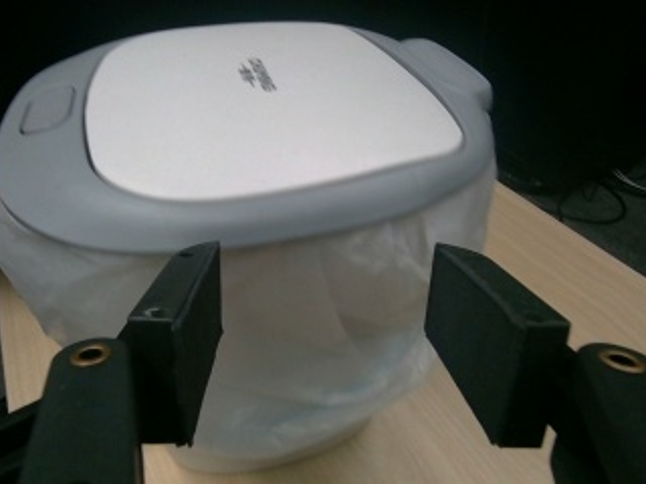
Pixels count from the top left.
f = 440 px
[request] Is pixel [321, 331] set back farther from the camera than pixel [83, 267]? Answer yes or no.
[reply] yes
